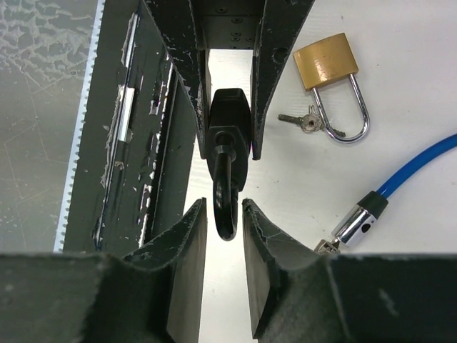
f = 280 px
The physical width of the brass lock at (324, 62) comes out to 4.7cm.
The brass lock at (324, 62) lies at roughly 29.3cm from the camera.
Measured end to end, the brass lock at (324, 62) is approximately 11.3cm.
